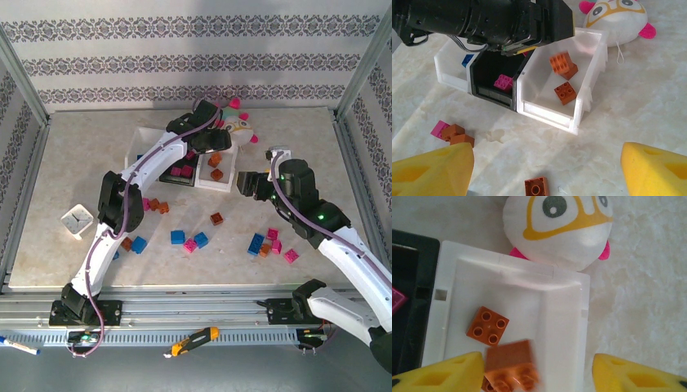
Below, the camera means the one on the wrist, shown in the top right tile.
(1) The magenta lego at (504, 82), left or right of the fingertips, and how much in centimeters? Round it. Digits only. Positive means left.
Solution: 9
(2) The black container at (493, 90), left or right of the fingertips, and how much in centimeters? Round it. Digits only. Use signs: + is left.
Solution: 10
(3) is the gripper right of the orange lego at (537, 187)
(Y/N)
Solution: Y
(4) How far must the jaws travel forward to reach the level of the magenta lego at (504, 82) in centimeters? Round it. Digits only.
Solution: 31
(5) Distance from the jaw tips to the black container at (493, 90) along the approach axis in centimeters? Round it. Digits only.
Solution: 27
